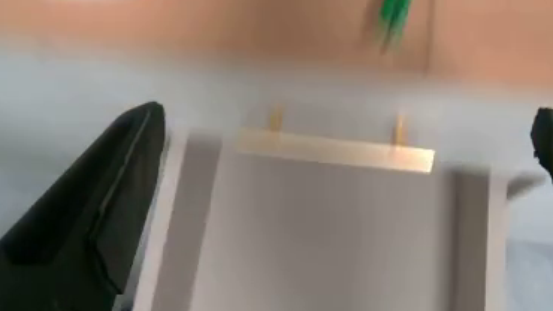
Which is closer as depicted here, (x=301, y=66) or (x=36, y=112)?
(x=301, y=66)

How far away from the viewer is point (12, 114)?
436 mm

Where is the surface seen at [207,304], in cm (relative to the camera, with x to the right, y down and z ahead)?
(-8.0, 17.4, 59.2)

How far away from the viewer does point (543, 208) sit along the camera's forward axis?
53.9cm

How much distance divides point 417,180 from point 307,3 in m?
0.388

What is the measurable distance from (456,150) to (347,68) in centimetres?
16.4

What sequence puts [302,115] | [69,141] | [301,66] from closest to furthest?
[301,66], [302,115], [69,141]

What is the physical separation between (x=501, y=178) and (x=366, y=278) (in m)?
0.199

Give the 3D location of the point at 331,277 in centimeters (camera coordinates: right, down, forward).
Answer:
(6.5, 14.2, 57.7)

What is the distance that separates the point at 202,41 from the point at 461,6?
0.131 meters

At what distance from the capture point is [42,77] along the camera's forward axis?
0.327m

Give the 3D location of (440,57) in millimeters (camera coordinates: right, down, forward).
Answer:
(80, -48, 230)

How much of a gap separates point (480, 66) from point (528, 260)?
785 mm

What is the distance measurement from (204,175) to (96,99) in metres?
0.213

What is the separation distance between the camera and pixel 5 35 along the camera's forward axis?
0.258 m

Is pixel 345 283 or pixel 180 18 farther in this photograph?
pixel 345 283

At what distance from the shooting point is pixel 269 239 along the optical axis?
1.946 ft

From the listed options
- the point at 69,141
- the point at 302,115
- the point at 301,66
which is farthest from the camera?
the point at 69,141

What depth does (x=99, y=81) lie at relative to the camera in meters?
0.321

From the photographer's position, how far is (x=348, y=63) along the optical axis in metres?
0.234

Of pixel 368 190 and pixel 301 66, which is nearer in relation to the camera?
pixel 301 66

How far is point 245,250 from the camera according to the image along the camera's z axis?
59.4 cm

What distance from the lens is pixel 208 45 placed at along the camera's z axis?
9.58 inches
